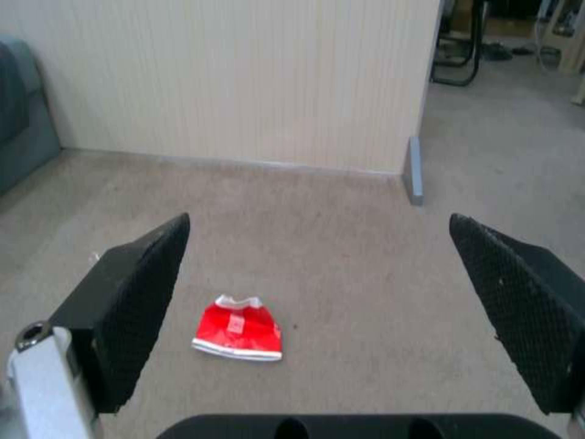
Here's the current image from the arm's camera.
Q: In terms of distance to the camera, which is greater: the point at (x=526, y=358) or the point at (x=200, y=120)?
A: the point at (x=200, y=120)
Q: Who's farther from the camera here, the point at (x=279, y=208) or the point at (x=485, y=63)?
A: the point at (x=485, y=63)
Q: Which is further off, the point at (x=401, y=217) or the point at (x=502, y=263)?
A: the point at (x=401, y=217)
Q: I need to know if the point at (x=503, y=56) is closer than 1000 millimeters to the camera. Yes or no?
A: no
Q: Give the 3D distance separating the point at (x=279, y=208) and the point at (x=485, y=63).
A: 2248 millimeters
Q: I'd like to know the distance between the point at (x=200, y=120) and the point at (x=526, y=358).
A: 1038 millimeters
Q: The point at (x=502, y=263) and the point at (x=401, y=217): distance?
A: 794 millimeters
